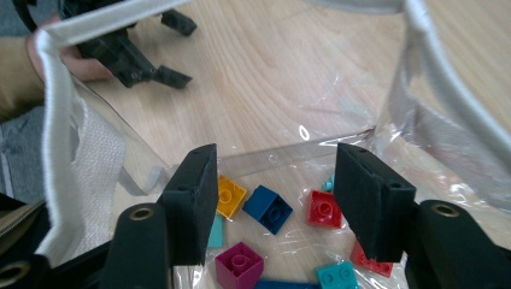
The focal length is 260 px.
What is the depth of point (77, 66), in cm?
28.9
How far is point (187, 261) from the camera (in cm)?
7.5
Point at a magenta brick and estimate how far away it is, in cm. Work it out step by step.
Position in the image: (239, 263)
Edge pixels: (216, 265), (263, 265)
Size in pixels = 263 - 216 = 47 px
True size ~ 4.2 cm
Depth = focal length * true size / size in pixels = 260 * 4.2 / 47 = 23.2 cm
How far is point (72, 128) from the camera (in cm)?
10.5
